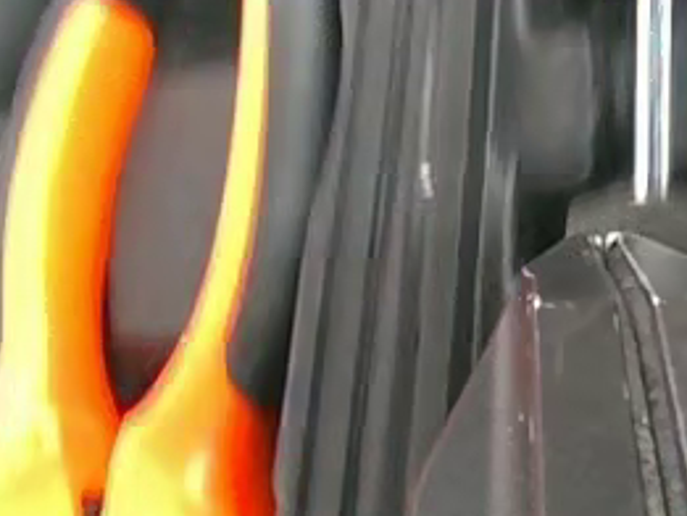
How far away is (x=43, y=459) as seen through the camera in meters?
0.136

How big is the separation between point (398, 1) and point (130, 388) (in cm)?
6.3

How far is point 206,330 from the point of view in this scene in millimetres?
131

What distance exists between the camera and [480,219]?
12.1 cm

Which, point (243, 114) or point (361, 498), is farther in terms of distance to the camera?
point (243, 114)

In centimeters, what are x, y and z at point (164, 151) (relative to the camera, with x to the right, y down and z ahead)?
(-2.5, -1.6, 15.6)

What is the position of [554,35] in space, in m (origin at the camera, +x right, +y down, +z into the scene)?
(0.027, -0.029, 0.130)

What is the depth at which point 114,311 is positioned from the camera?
0.150 metres

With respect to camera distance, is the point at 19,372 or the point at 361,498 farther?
the point at 19,372

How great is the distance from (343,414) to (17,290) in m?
0.054

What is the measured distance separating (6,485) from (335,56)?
0.068m

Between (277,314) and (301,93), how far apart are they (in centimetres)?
2.9

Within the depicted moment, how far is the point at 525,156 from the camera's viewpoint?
0.411 feet

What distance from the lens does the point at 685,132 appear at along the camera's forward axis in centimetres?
11.6

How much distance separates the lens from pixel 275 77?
13.8 cm

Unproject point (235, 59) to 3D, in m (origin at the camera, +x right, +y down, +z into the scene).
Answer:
(-0.015, -0.029, 0.157)

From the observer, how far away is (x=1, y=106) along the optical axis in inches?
6.84

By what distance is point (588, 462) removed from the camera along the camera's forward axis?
2.86 inches

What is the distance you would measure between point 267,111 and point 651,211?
0.052m

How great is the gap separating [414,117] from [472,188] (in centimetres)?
1.3
